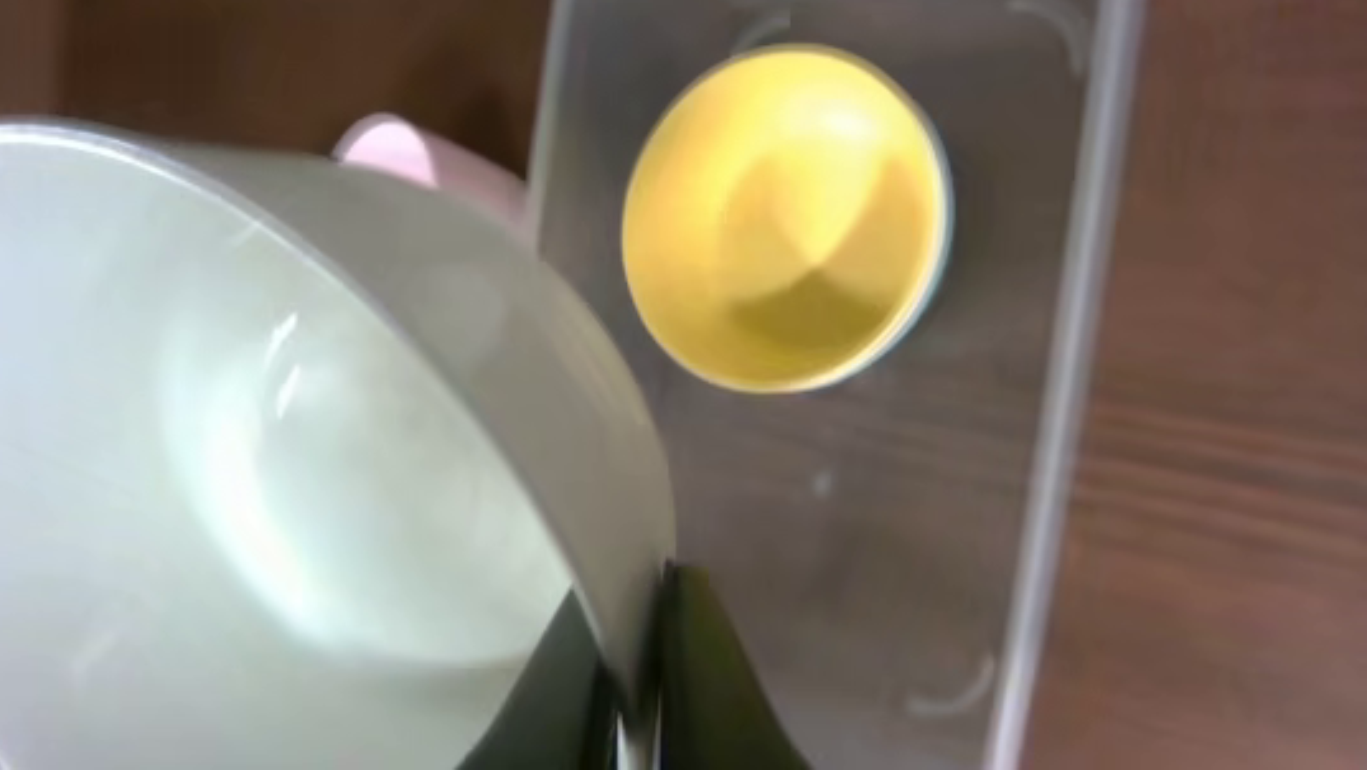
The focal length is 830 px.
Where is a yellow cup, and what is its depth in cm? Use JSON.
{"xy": [788, 214], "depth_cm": 33.5}
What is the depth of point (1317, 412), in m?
0.256
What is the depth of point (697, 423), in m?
0.384
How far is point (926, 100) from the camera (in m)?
0.333
